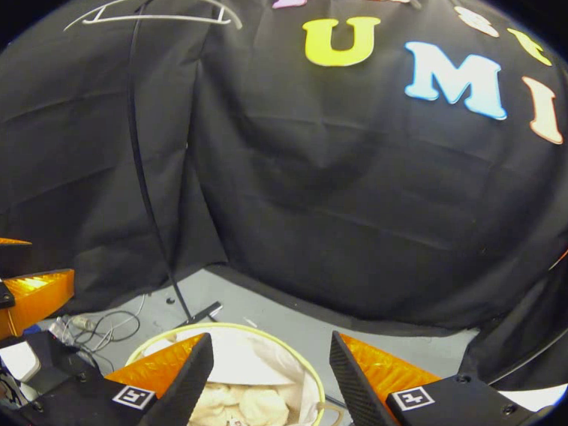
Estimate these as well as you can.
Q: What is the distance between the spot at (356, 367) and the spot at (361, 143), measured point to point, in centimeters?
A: 71.6 cm.
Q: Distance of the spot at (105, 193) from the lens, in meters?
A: 0.740 m.
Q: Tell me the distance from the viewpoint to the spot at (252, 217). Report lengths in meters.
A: 0.940 m.
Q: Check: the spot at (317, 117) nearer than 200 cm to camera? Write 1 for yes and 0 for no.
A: 1
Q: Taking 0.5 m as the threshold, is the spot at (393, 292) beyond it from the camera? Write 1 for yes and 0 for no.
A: 1
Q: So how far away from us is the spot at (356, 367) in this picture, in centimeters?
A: 9.2 cm.
